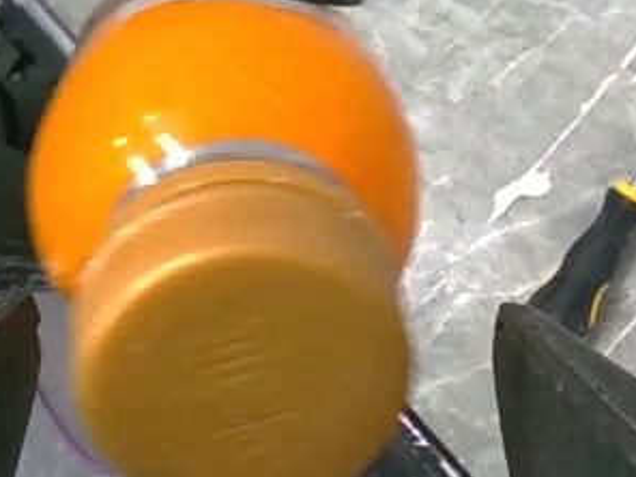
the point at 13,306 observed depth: 13.2 centimetres
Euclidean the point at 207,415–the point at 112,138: 4.4 centimetres
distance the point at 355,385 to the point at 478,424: 37.1 centimetres
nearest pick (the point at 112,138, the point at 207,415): the point at 207,415
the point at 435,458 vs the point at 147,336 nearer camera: the point at 147,336
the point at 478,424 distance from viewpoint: 46.4 centimetres
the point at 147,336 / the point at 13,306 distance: 3.8 centimetres
